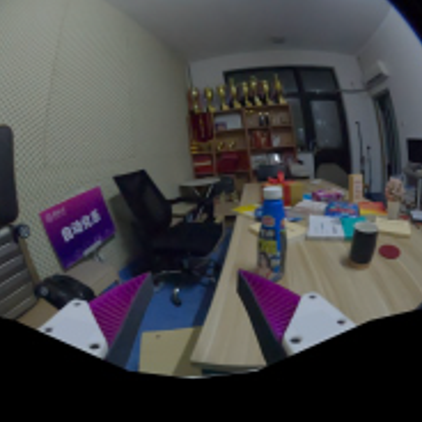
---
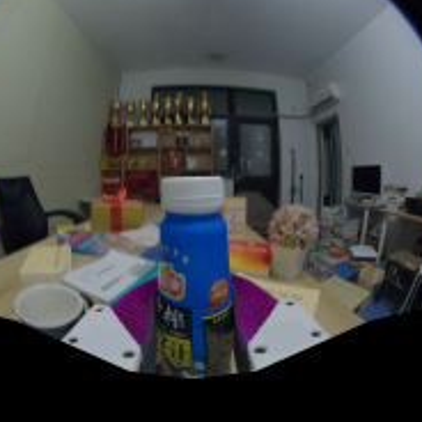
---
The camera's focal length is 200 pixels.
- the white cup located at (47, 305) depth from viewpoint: 0.14 m.
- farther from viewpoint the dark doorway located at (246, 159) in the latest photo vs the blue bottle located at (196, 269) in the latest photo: The dark doorway.
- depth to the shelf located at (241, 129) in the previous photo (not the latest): 3.23 m.
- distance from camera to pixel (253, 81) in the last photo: 3.19 m.
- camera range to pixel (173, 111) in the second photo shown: 2.93 m.
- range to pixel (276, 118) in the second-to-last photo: 3.09 m.
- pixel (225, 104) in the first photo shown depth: 3.15 m.
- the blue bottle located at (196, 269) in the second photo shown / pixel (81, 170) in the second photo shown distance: 2.91 m.
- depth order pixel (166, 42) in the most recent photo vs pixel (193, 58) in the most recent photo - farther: Pixel (193, 58) in the most recent photo.
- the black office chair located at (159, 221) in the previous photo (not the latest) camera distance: 1.66 m.
